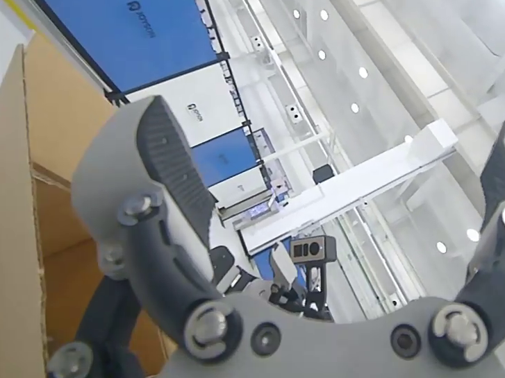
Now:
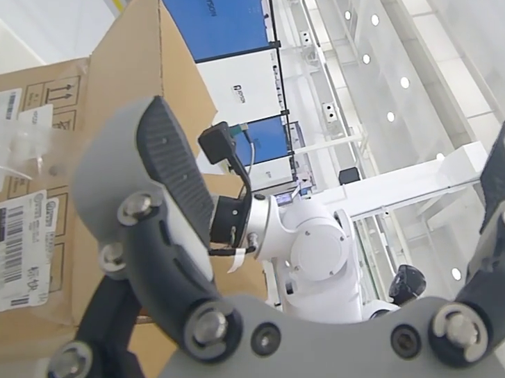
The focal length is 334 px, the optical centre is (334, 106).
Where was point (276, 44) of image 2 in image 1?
[224, 56]
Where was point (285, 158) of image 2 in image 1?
[255, 168]
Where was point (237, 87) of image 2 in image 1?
[191, 106]
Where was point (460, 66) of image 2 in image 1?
[413, 49]
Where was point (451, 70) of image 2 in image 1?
[404, 54]
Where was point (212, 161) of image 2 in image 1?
hidden
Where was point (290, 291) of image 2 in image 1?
hidden
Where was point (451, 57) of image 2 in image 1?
[403, 42]
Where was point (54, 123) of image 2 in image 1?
out of view
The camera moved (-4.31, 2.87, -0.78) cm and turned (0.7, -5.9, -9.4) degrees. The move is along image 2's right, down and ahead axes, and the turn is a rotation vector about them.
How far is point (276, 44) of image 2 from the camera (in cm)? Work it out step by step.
Match in image 1: (224, 56)
Lens distortion: small
Corrected for the turn = (224, 56) rotated by (-0.7, 5.9, 9.4) degrees = (270, 47)
Parallax in x = 270 − 276 = -6 px, too small to triangulate
Estimated depth ≈ 332.1 cm
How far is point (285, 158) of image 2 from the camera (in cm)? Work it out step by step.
Match in image 1: (255, 168)
Lens distortion: small
Corrected for the turn = (255, 168) rotated by (-0.7, 5.9, 9.4) degrees = (281, 160)
Parallax in x = 281 − 285 = -4 px, too small to triangulate
Estimated depth ≈ 536.0 cm
